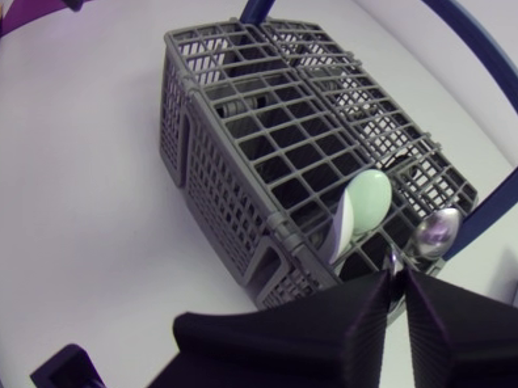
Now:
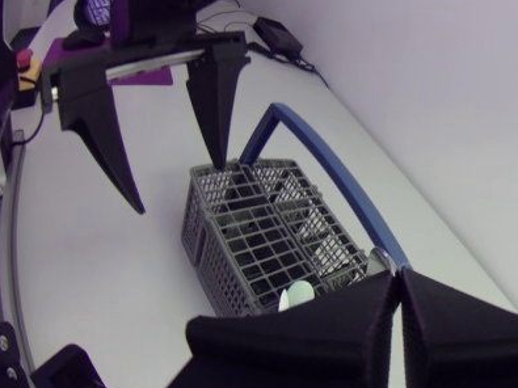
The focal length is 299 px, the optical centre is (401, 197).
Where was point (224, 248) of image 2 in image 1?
[222, 136]
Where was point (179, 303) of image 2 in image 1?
[161, 245]
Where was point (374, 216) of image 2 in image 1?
[501, 51]
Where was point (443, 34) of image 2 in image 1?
out of view
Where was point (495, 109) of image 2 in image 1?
out of view
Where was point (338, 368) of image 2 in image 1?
on the gripper
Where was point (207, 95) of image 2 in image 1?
moved
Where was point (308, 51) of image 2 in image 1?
out of view
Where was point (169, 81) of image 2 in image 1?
out of view
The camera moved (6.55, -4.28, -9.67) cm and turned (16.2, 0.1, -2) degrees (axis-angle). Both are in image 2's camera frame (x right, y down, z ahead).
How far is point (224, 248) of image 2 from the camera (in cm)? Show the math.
Same point in image 1: (222, 136)
Lens distortion: too large to triangulate
Depth by eye ~ 22.0 cm
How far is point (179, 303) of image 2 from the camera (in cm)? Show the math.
Same point in image 1: (161, 245)
Lens distortion: too large to triangulate
Depth by eye ~ 24.9 cm
